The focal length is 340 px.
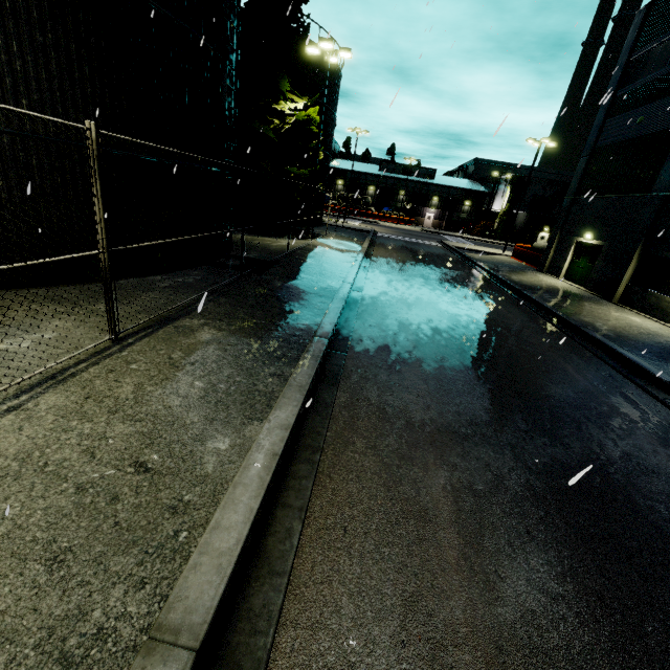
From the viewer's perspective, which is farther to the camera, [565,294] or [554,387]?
[565,294]

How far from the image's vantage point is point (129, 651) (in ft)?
7.54

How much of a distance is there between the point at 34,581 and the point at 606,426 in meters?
7.61

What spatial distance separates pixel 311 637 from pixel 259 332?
5.48 m

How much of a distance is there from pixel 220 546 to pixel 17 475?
2.20 metres

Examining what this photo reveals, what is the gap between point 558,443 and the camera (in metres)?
5.04

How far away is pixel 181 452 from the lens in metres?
3.94

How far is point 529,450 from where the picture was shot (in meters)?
4.76

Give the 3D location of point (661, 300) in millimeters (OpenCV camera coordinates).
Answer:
(13871, -1447, 14250)

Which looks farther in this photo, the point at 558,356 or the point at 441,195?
the point at 441,195

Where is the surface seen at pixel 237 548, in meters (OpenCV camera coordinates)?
(-0.75, 1.64, 2.58)

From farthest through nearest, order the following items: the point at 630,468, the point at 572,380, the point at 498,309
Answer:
1. the point at 498,309
2. the point at 572,380
3. the point at 630,468

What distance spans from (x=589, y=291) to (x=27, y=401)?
77.3 ft

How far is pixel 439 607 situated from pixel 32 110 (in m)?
9.78

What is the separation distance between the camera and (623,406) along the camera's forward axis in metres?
6.52

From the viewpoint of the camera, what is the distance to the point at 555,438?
5156mm

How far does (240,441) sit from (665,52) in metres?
27.0

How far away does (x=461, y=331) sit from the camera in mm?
9281

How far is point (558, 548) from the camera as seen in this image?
11.0 feet

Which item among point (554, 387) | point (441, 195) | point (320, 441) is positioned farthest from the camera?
point (441, 195)

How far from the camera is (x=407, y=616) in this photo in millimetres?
2594

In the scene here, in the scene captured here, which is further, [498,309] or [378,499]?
[498,309]

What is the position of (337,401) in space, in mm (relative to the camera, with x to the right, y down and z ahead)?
(40, 1025, 5164)
